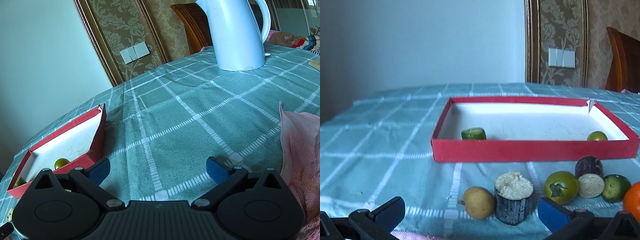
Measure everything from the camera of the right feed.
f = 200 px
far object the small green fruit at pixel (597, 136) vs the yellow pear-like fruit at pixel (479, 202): The small green fruit
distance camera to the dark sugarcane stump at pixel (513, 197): 16.1 cm
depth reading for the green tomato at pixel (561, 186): 17.0 cm
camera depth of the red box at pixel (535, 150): 23.9 cm
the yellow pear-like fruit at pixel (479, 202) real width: 2.7 cm
